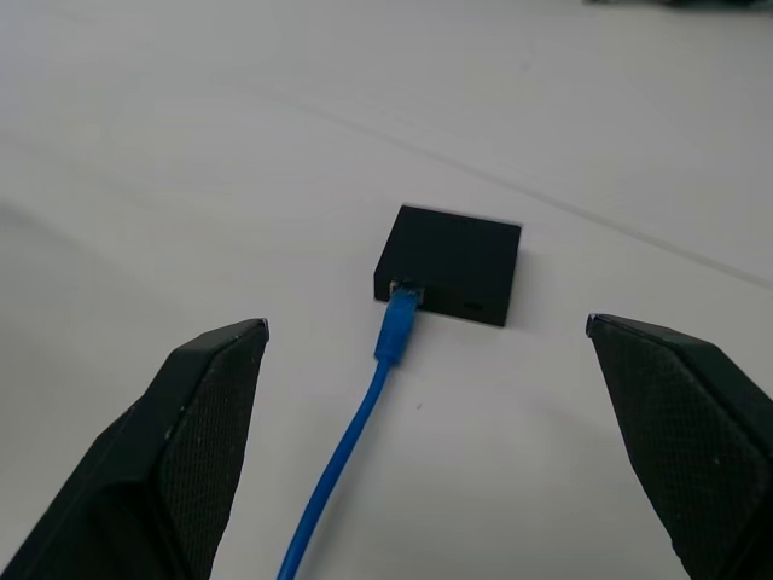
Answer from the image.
Would the small black box go between two walls 2 cm apart? (Y/N) -> N
Estimate depth: the small black box. -> 18.8 cm
